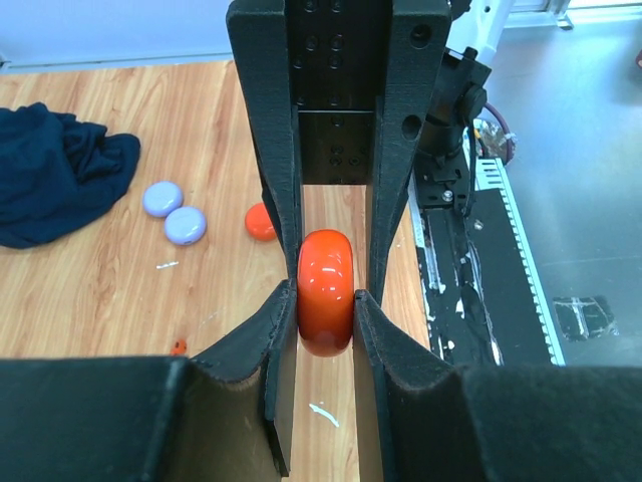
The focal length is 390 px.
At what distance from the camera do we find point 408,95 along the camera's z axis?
151mm

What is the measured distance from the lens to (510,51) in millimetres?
622

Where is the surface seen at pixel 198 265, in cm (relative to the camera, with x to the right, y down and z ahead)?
(-15.3, 2.5, 46.2)

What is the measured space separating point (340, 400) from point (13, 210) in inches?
17.26

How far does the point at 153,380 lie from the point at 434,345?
39.9cm

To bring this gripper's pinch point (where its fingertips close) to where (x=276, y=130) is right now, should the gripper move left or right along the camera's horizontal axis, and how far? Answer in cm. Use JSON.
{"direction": "left", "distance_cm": 2.0}

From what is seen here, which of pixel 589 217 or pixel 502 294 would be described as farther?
pixel 589 217

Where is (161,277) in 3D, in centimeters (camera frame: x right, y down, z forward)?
(-19.4, 3.9, 45.7)

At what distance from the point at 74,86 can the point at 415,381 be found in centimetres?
76.8

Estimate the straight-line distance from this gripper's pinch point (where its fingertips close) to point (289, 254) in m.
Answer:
0.028

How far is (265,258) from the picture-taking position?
1.517 feet

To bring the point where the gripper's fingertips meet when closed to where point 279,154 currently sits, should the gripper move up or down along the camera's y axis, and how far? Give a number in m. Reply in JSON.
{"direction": "up", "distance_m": 0.055}

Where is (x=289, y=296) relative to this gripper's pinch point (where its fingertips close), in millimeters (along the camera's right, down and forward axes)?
(-11, -2, -23)

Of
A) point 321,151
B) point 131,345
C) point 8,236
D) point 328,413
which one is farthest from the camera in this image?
point 8,236

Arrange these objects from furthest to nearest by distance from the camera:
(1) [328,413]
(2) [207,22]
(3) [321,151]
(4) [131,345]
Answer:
(2) [207,22]
(4) [131,345]
(1) [328,413]
(3) [321,151]

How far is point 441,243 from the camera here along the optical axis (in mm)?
460

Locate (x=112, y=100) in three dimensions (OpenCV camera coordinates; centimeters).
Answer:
(-33.9, -22.7, 61.4)

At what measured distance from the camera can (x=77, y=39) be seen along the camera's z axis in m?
0.710

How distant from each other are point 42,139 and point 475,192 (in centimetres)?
52.7

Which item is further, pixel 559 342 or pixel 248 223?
pixel 248 223

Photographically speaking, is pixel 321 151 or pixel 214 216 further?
pixel 214 216

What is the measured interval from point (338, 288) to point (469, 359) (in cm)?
31.3

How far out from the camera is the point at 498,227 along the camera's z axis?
462 mm

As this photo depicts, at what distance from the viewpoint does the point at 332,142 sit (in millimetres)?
194

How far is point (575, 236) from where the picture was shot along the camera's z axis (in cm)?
45.3

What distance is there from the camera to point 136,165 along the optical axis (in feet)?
1.767

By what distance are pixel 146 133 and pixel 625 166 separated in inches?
25.89
